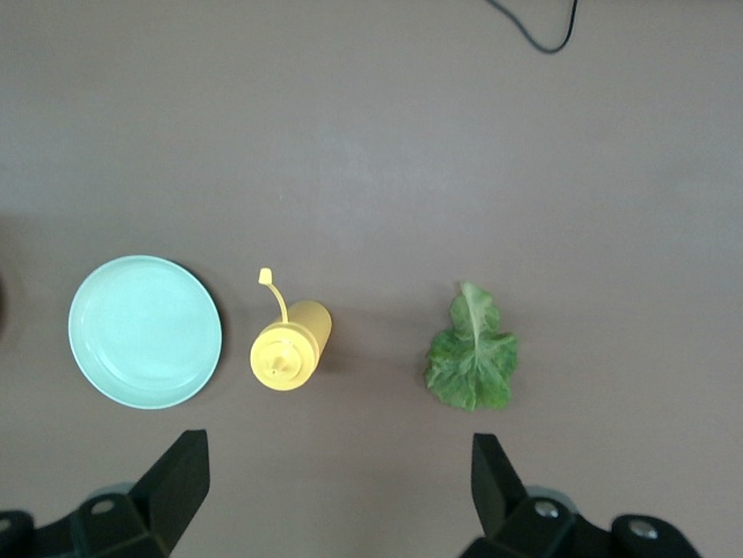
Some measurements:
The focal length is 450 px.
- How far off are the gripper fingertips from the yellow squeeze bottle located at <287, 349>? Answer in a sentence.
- From the fingertips, the distance to the yellow squeeze bottle located at <287, 349> comes to 0.263 m.
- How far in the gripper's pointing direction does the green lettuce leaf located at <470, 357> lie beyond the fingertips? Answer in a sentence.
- Depth-wise, along the approach, the green lettuce leaf located at <470, 357> lies in front of the fingers by 0.392 m.
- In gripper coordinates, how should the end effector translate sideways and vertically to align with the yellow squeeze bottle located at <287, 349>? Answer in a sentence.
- In gripper coordinates, pointing the fingers straight at the yellow squeeze bottle located at <287, 349> calls for a shift of 0.067 m to the left and 0.033 m down.
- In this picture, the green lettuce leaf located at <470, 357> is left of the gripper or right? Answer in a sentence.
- To bring the tool in line with the green lettuce leaf located at <470, 357>, nudge it right.
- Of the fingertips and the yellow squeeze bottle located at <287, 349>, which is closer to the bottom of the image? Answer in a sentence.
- The fingertips are nearer the bottom of the image than the yellow squeeze bottle located at <287, 349>.
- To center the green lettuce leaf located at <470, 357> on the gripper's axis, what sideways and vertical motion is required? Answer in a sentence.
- The sideways and vertical offset from the gripper's axis to the green lettuce leaf located at <470, 357> is 0.136 m to the right and 0.082 m down.
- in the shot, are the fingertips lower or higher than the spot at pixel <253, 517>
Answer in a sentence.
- In the shot, the fingertips appear higher than the spot at pixel <253, 517>.
